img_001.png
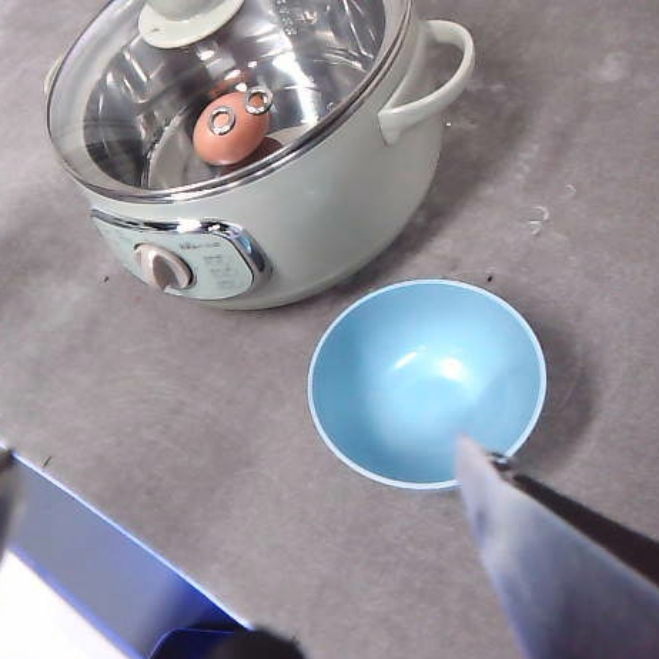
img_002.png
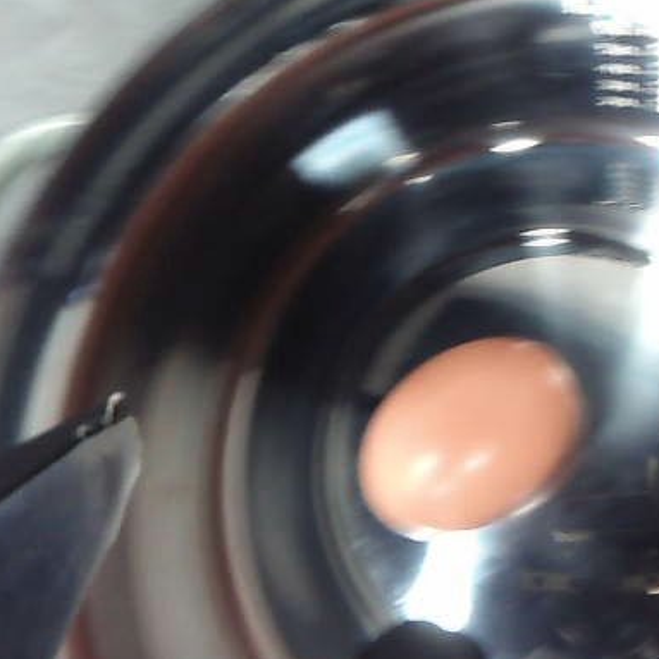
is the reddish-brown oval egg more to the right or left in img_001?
left
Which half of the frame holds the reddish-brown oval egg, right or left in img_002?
right
